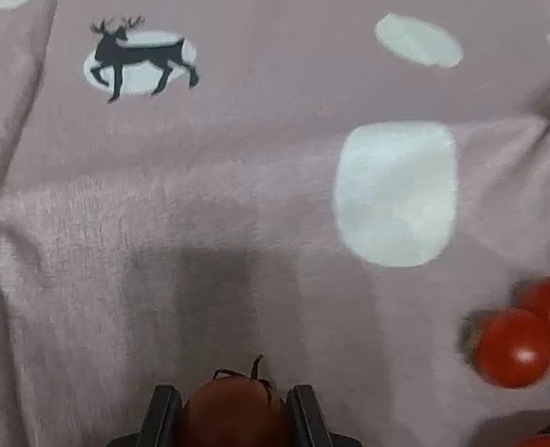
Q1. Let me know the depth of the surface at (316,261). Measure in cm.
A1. 18.2 centimetres

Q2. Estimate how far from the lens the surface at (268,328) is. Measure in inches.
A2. 6.5 inches

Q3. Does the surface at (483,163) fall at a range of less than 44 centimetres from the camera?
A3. yep

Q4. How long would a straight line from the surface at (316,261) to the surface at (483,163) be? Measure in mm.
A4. 102 millimetres

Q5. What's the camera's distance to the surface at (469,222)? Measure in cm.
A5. 20.8 centimetres

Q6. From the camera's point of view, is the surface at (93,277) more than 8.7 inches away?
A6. nope

